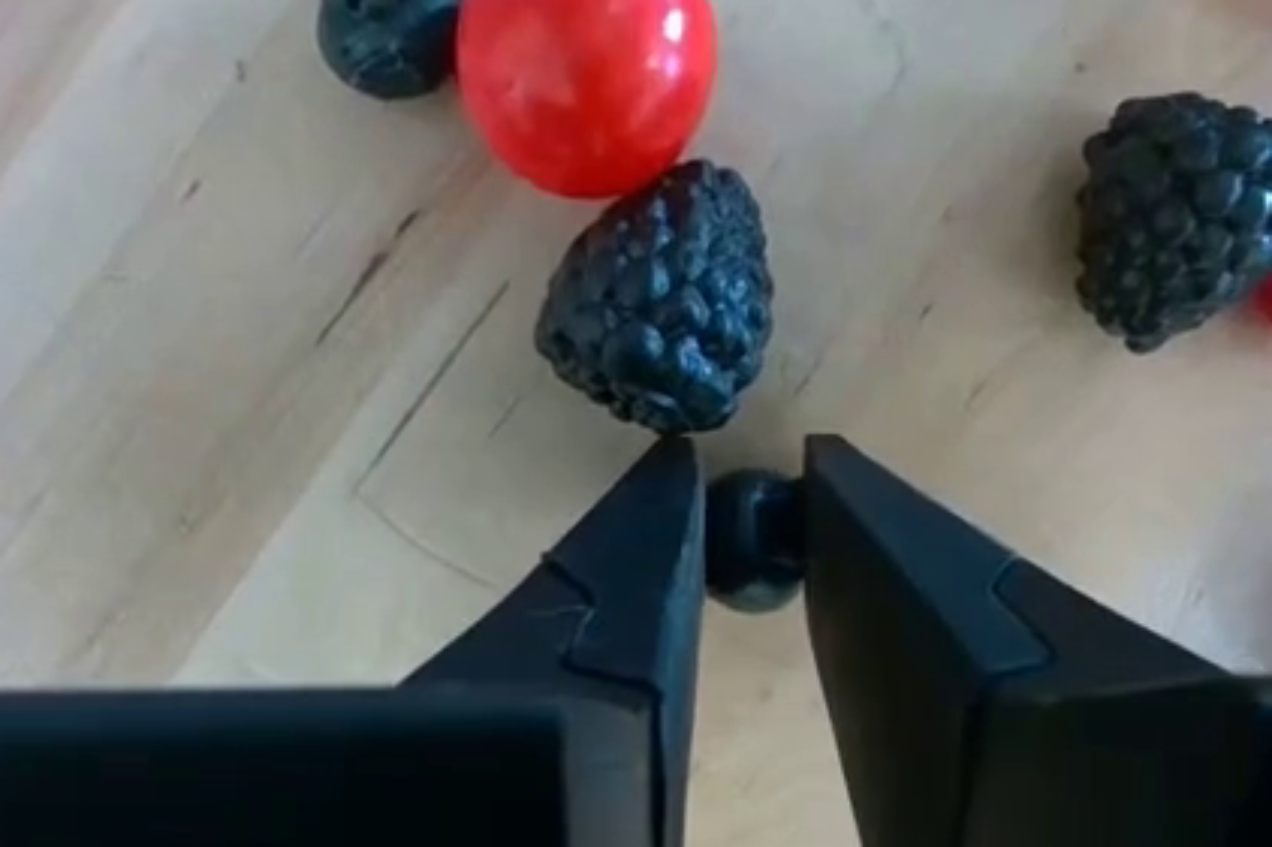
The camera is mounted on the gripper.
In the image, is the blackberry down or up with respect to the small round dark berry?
Up.
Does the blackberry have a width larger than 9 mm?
Yes.
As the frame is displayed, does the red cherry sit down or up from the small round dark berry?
Up.
